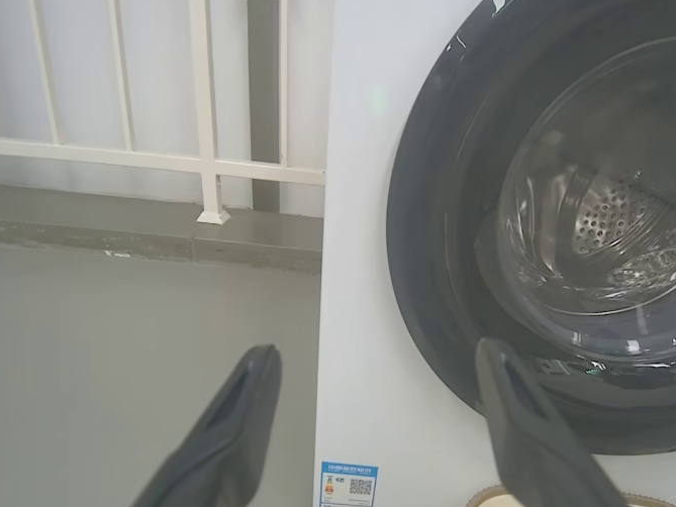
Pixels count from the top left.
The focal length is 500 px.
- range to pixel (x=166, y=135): 118.5 centimetres.
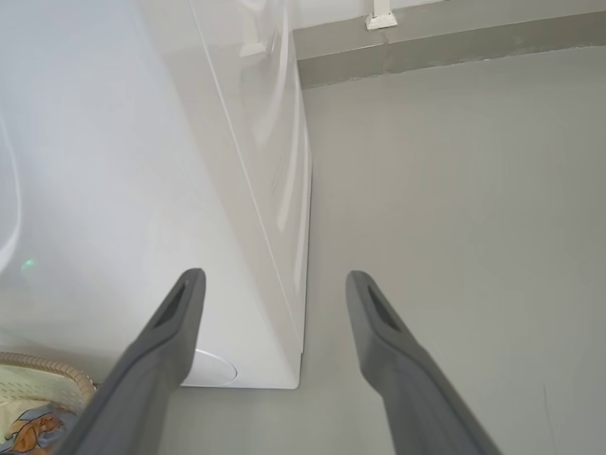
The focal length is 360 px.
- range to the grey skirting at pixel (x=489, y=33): 78.3 centimetres.
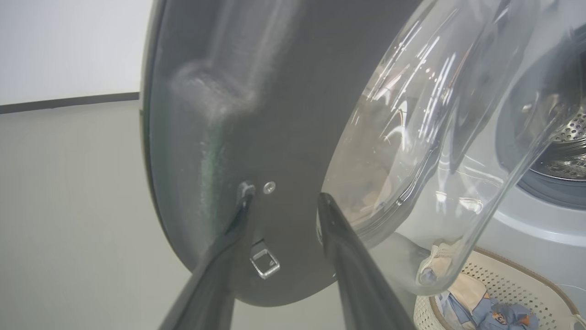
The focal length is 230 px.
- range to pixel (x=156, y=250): 58.1 centimetres.
